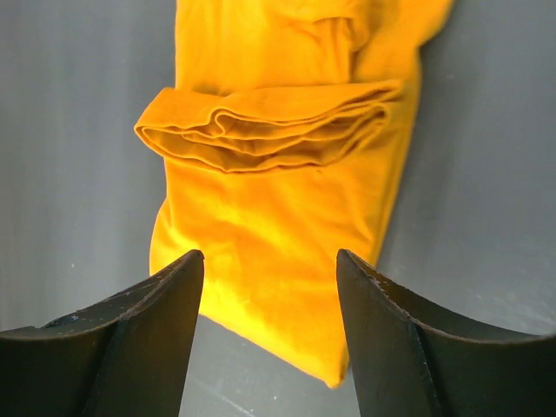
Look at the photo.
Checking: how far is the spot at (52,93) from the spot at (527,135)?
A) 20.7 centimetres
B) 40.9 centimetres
B) 40.9 centimetres
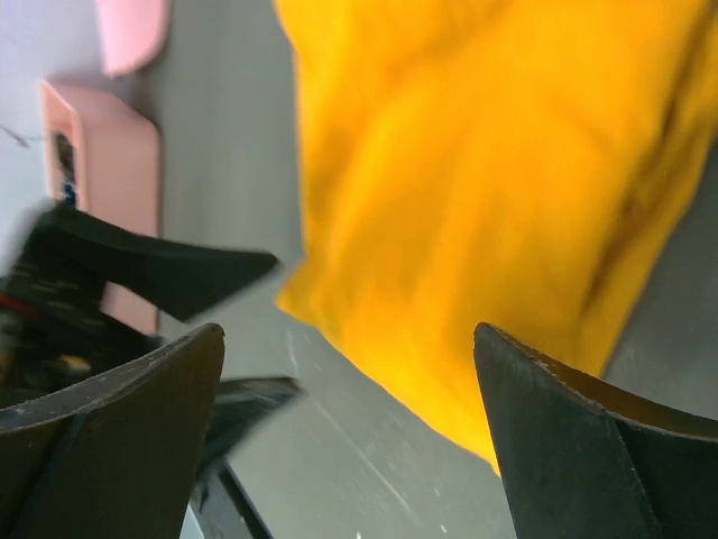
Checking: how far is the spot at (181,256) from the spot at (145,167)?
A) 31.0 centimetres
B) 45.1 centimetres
A) 31.0 centimetres
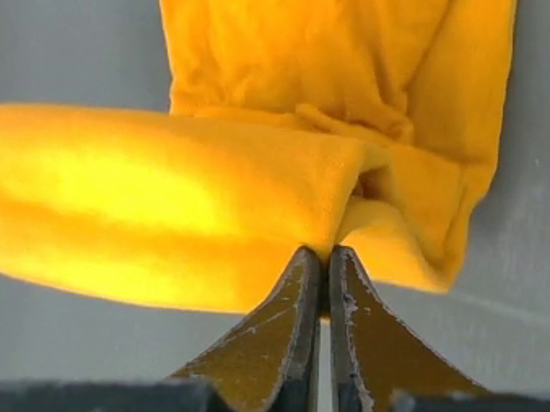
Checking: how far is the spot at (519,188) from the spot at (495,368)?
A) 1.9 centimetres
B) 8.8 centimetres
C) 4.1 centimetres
B) 8.8 centimetres
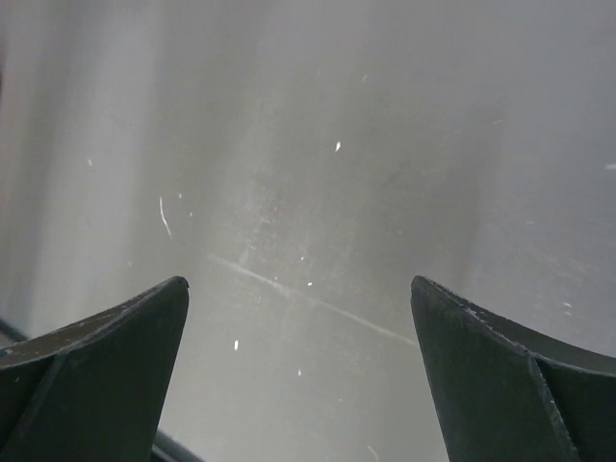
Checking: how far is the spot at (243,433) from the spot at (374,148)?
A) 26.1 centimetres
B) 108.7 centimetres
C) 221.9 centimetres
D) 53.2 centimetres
A) 26.1 centimetres
